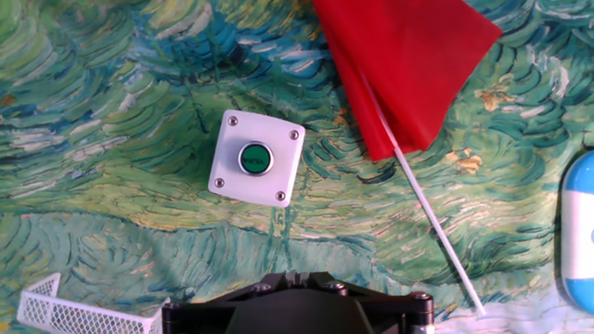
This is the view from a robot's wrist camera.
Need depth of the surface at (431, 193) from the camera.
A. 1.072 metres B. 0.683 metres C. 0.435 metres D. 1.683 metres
C. 0.435 metres
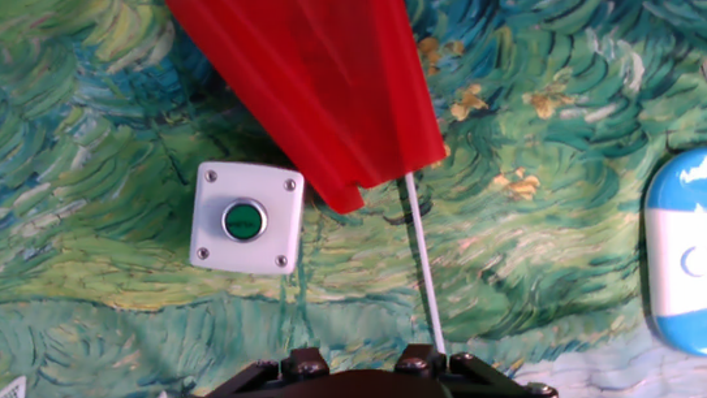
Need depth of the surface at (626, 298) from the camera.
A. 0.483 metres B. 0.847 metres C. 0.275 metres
A. 0.483 metres
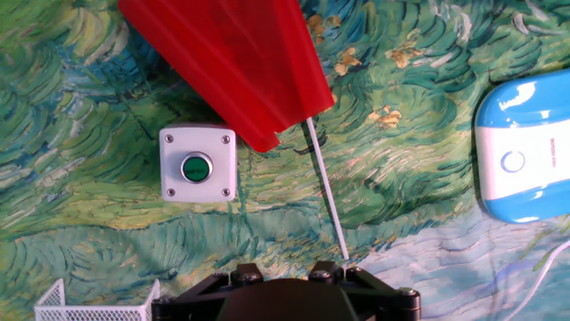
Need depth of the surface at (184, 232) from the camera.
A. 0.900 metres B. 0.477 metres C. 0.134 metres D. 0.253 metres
B. 0.477 metres
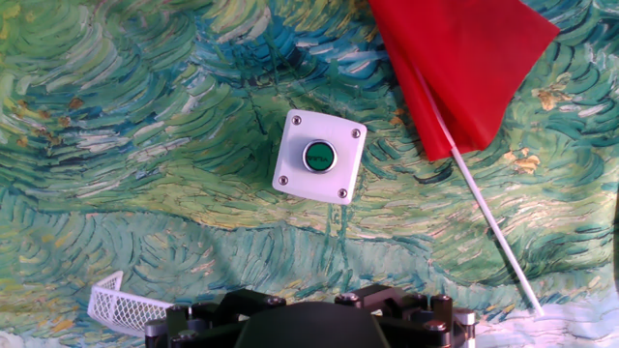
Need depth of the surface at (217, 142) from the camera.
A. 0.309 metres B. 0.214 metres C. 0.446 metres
C. 0.446 metres
